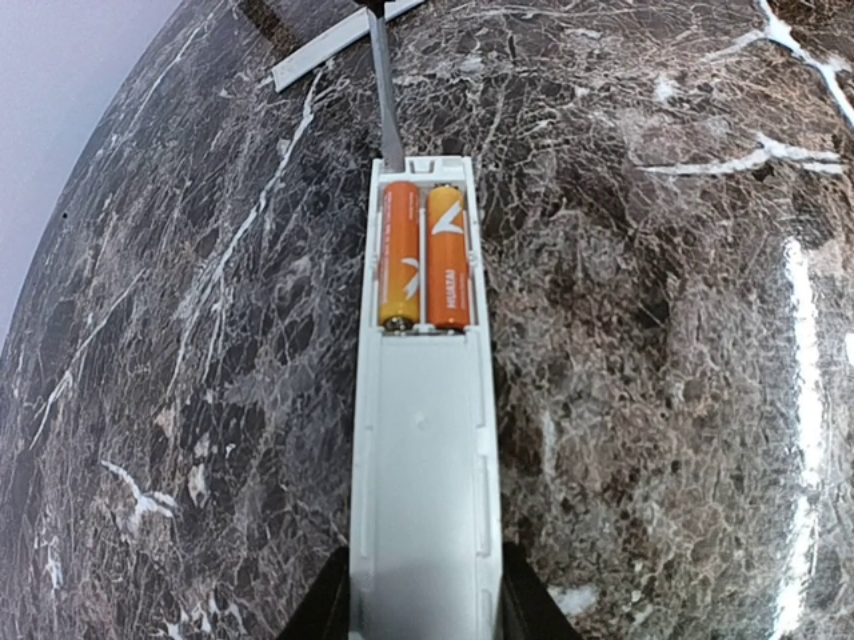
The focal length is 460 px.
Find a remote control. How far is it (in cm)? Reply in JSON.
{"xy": [423, 494], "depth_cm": 8.3}
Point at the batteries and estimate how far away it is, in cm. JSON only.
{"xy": [402, 254], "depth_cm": 11.0}
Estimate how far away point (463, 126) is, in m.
0.160
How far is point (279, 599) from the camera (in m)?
0.125
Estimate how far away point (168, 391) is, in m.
0.179
